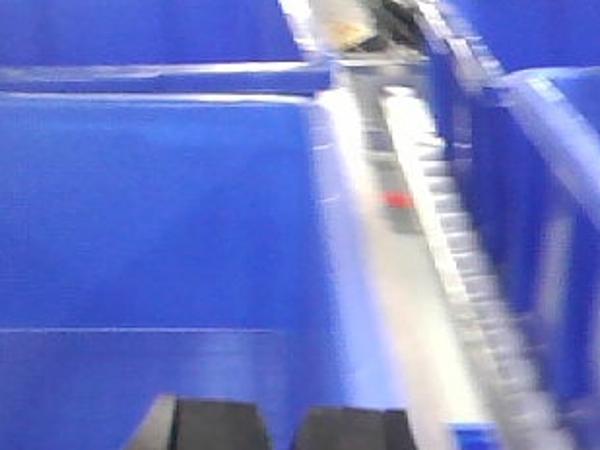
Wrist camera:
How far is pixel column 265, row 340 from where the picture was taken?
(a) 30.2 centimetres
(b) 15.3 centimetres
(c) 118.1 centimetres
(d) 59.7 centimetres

d

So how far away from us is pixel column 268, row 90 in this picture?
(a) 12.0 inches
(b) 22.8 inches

b

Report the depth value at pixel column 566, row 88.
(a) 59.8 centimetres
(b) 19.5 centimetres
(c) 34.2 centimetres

a

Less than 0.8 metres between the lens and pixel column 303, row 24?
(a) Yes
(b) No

a

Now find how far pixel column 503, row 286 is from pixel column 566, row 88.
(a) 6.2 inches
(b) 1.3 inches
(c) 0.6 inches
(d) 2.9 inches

a

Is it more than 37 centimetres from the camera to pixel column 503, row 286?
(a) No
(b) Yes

b

